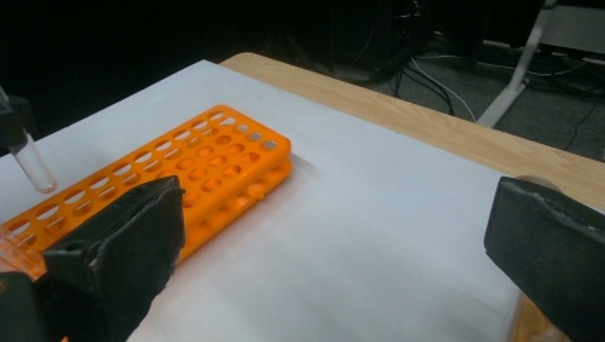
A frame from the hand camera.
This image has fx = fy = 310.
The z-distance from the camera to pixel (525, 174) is 0.335 meters.
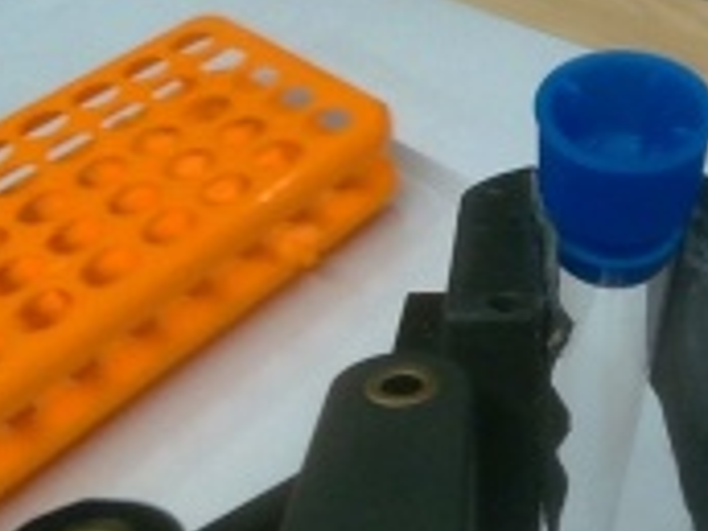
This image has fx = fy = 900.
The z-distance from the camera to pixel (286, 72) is 0.354 meters.
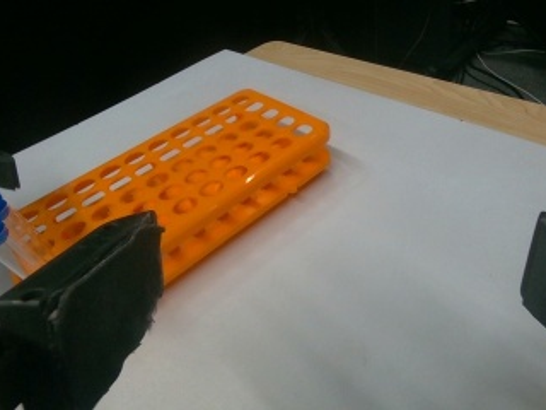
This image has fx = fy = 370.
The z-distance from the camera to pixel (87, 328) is 0.063 meters.
